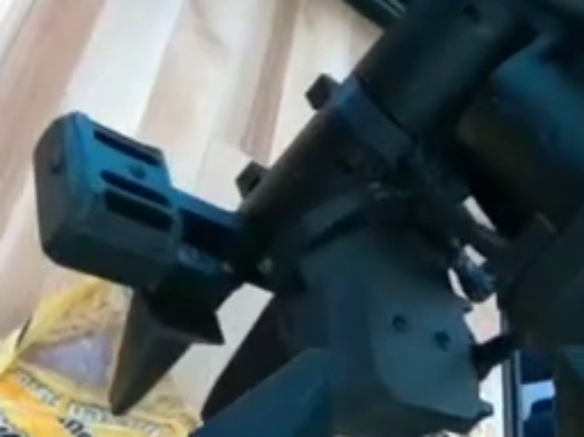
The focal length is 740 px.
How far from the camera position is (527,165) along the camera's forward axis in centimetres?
17.7

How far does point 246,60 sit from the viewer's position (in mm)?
547

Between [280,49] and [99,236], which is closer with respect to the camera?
[99,236]

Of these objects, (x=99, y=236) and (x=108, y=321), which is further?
(x=108, y=321)

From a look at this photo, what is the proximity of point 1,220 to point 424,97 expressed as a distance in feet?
0.793

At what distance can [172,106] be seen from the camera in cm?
48.2

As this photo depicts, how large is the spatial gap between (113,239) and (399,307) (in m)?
0.083

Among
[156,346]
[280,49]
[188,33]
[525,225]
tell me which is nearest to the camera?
[525,225]

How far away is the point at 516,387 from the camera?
570mm

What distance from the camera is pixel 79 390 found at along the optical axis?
321 millimetres

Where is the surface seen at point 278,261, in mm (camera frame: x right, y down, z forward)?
(-4, 14, 242)

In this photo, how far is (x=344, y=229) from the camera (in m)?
0.229

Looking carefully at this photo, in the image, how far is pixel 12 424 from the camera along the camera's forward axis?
0.300 meters

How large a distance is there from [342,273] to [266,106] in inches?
13.08

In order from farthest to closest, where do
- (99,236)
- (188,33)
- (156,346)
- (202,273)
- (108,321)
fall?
(188,33) → (108,321) → (156,346) → (202,273) → (99,236)

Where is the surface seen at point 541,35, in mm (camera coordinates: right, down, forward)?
(66, -49, 193)

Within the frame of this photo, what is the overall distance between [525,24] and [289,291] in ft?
0.349

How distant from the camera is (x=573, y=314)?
17.1 cm

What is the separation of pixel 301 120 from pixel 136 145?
0.329m

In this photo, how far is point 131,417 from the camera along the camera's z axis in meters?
0.328

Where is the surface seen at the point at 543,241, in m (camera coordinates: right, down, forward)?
(0.060, 0.005, 0.170)

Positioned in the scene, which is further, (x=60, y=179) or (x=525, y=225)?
(x=60, y=179)

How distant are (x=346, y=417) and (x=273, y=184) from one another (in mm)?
84
